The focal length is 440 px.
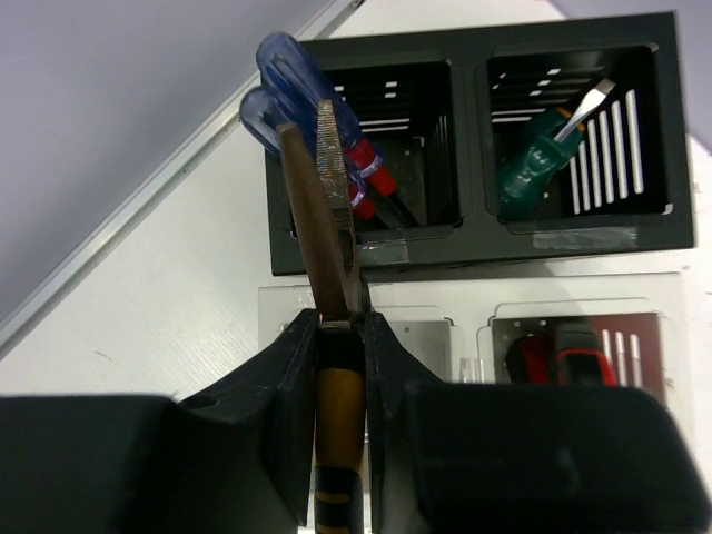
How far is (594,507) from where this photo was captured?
29mm

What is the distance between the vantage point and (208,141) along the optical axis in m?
0.342

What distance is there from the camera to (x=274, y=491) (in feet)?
0.219

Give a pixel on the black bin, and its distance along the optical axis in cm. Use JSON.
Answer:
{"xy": [467, 250], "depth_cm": 19.2}

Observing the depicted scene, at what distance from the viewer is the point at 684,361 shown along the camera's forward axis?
18.8 centimetres

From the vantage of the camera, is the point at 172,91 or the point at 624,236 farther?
the point at 172,91

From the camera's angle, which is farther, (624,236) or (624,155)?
(624,155)

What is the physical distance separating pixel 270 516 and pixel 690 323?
350 mm

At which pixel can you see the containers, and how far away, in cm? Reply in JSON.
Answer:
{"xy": [473, 161], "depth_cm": 19.3}

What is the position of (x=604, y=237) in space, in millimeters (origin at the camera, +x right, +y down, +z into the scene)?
(108, -16, 190)

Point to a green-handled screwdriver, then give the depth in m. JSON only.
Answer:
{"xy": [534, 167], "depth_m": 0.230}

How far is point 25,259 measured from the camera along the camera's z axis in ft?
1.073

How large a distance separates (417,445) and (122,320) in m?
0.352

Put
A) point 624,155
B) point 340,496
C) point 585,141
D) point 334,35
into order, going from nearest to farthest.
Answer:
point 340,496
point 624,155
point 585,141
point 334,35

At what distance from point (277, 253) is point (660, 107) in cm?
18.2

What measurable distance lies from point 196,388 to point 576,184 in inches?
11.82

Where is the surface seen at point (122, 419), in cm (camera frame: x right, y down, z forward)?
(-1.8, 1.1, 3.3)

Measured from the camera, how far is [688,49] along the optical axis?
0.277m

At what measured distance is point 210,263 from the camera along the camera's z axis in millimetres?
329

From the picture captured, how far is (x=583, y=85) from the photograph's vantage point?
0.226 m

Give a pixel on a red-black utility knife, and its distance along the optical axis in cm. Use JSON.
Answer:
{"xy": [562, 354], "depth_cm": 15.4}
